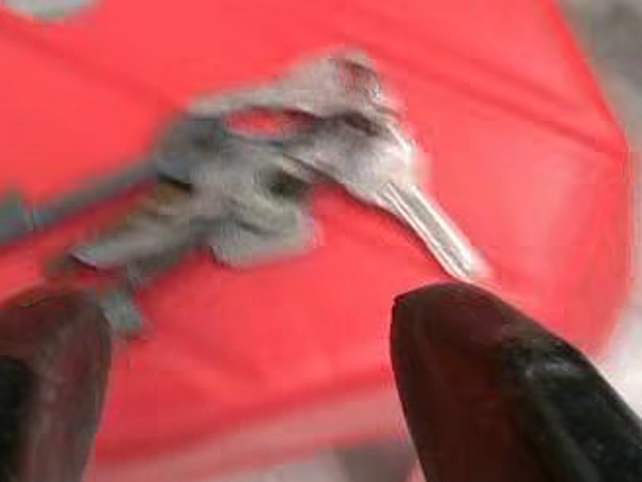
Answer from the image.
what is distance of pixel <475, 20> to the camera The distance between the lens and pixel <475, 20> is 198mm.
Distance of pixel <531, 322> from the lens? Pixel <531, 322> is at a depth of 82mm.
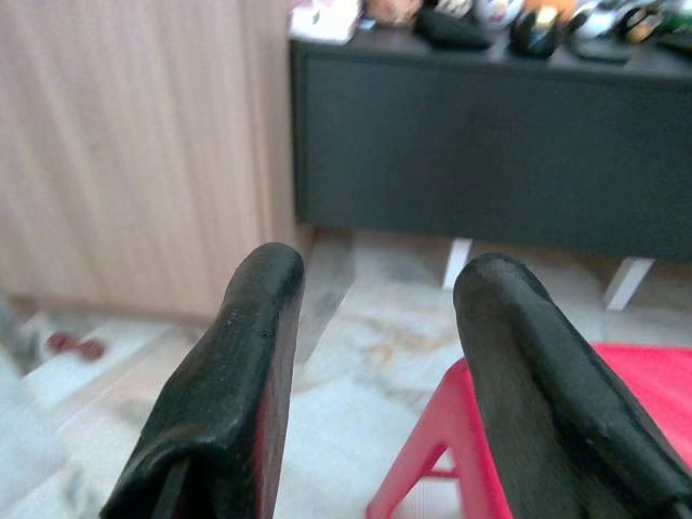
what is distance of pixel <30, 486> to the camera The distance between the lens and pixel <30, 486> is 693mm.
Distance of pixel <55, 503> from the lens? Pixel <55, 503> is at a depth of 674mm.
